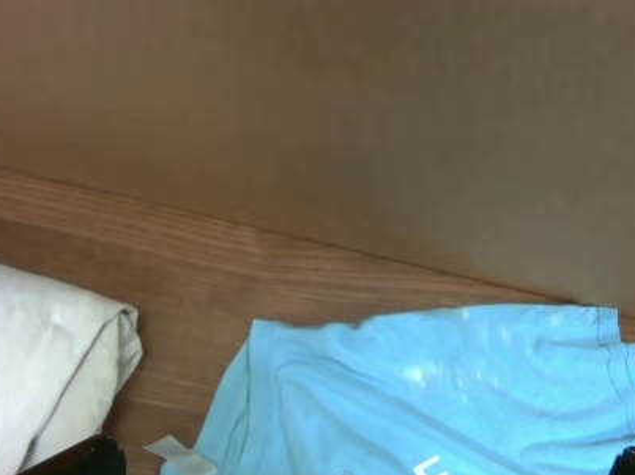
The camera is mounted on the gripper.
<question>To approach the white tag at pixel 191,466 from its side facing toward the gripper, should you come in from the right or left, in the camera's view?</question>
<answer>right</answer>
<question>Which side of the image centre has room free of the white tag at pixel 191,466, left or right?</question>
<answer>right</answer>
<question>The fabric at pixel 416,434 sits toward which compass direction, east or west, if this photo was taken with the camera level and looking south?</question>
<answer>west</answer>
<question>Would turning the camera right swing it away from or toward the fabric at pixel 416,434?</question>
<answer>toward</answer>
